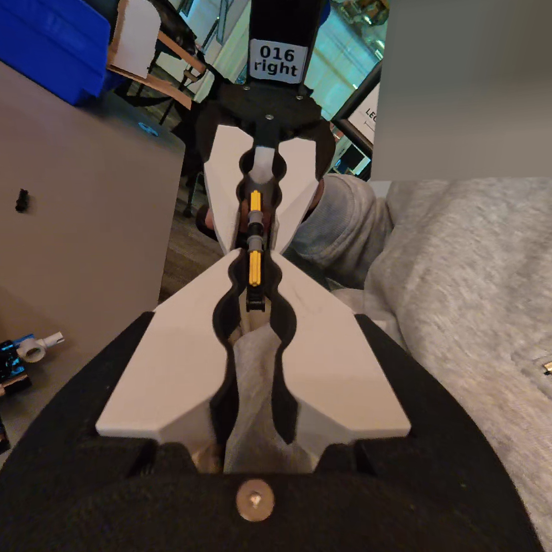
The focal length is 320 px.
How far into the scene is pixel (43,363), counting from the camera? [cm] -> 14.2 centimeters
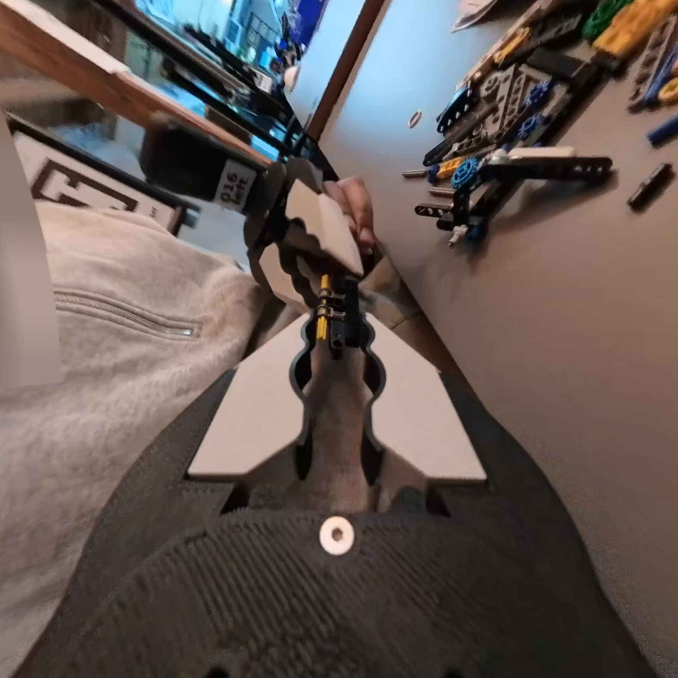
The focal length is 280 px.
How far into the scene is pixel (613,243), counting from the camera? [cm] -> 12.2 centimeters
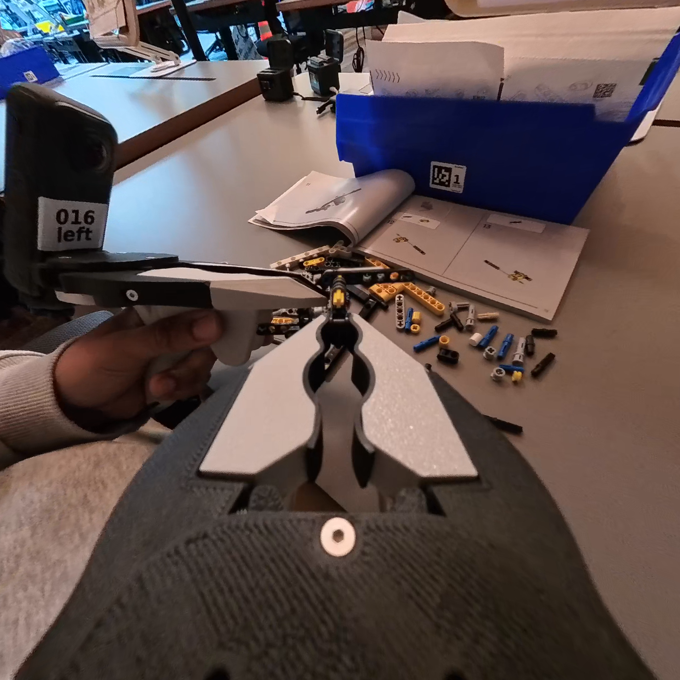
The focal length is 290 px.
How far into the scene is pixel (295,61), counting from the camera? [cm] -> 226.0 centimeters
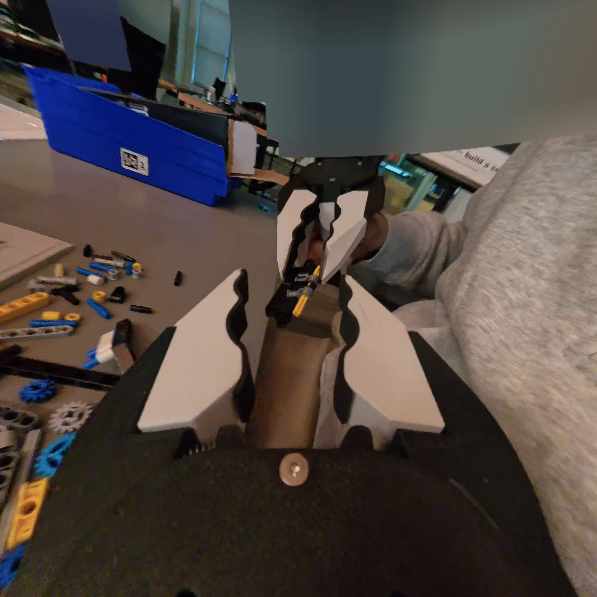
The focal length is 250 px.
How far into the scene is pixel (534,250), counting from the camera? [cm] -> 14.9 centimeters
